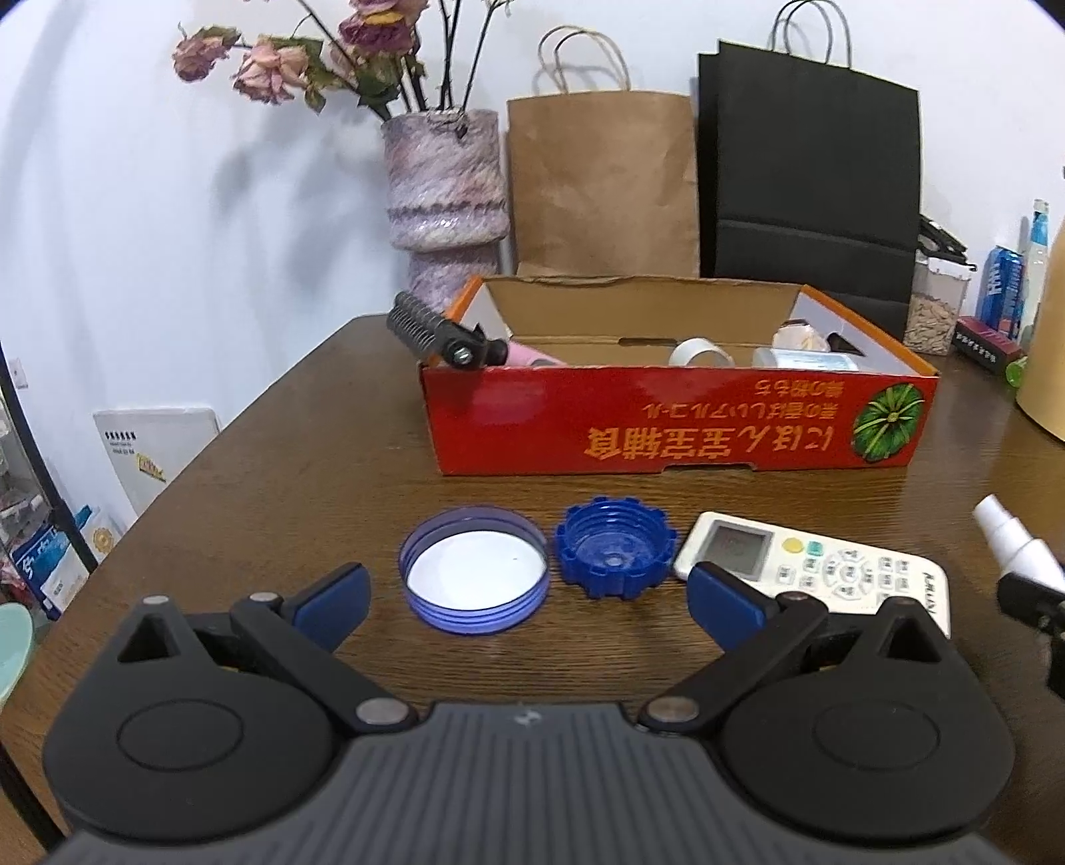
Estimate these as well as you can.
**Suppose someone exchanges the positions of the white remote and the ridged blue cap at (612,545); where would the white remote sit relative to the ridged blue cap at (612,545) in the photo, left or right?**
left

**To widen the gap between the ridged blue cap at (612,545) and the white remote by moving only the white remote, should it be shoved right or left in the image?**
right

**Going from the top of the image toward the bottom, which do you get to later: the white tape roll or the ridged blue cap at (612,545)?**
the ridged blue cap

